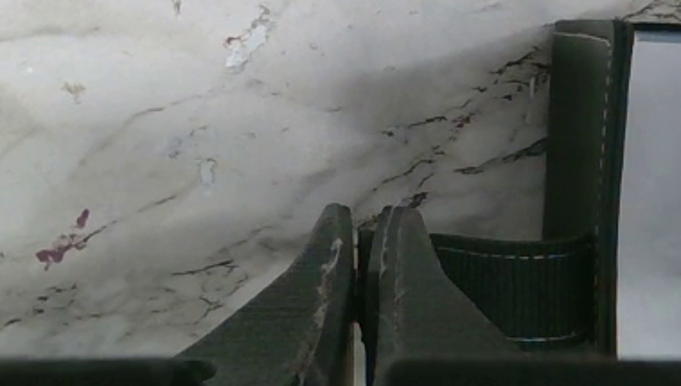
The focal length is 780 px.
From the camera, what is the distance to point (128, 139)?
174 millimetres

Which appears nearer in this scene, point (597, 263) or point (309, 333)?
point (309, 333)

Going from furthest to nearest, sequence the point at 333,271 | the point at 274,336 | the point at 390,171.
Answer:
1. the point at 390,171
2. the point at 333,271
3. the point at 274,336

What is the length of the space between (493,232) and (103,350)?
0.10m

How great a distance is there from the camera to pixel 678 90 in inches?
7.34

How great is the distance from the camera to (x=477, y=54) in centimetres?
19.3

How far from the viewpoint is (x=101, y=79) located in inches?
6.67

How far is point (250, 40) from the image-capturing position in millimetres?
176

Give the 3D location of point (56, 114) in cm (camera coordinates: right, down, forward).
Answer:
(-5.9, -1.7, 16.8)

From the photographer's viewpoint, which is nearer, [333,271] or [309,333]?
[309,333]

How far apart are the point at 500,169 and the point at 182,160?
3.18 inches

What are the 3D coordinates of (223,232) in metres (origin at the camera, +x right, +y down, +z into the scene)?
(-0.026, 0.009, 0.184)

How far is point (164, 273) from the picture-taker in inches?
7.18

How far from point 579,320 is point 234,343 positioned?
0.413 ft

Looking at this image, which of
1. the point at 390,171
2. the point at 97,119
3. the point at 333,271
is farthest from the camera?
the point at 390,171

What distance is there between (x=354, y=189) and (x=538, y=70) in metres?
0.06

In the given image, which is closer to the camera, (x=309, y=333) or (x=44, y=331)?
(x=309, y=333)

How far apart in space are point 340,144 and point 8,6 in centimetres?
7.7

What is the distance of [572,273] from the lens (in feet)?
0.61

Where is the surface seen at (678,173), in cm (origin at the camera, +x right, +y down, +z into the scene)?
(8.6, -0.5, 19.0)

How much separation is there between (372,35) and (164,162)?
0.185 feet

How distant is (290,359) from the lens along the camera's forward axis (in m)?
0.08

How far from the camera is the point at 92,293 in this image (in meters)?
0.18
